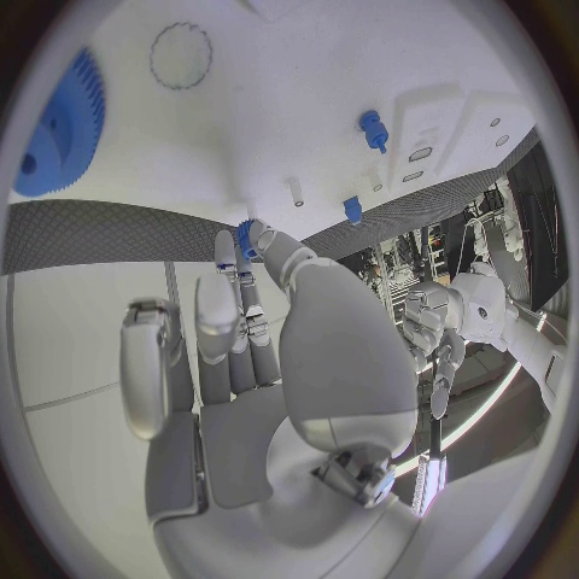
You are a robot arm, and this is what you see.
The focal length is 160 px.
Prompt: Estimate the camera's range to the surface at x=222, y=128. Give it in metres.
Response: Close to 0.065 m.

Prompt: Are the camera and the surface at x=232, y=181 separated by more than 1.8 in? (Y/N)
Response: Y

